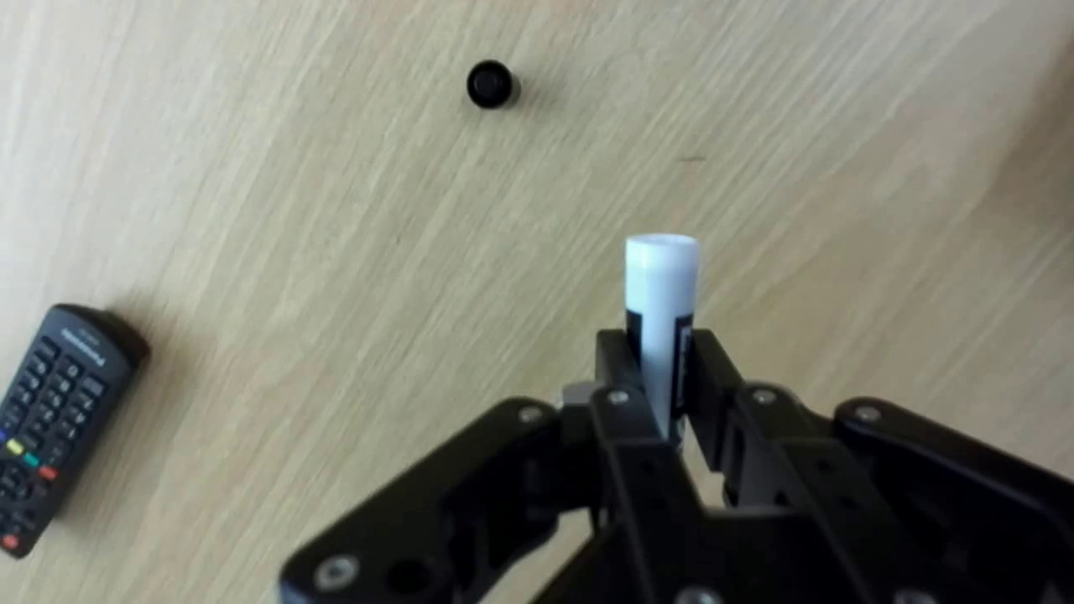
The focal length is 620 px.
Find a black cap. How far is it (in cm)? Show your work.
Location: (490, 80)
Endpoints: (473, 67), (508, 102)
Span in the image = √((508 - 473)² + (102 - 67)²) = 49 px
True span ≈ 2.0 cm
Distance from the camera = focal length · true span / span in the image = 620 · 2.0 / 49 = 25.3 cm
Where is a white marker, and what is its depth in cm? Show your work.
Location: (661, 252)
Endpoints: (627, 338), (689, 340)
Span in the image = √((689 - 627)² + (340 - 338)²) = 62 px
True span ≈ 1.5 cm
Distance from the camera = focal length · true span / span in the image = 620 · 1.5 / 62 = 15.0 cm
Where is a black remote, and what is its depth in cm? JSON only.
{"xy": [87, 353], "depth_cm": 31.4}
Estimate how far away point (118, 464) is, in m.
0.362
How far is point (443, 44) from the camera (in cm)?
27.0
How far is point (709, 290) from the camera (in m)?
0.273
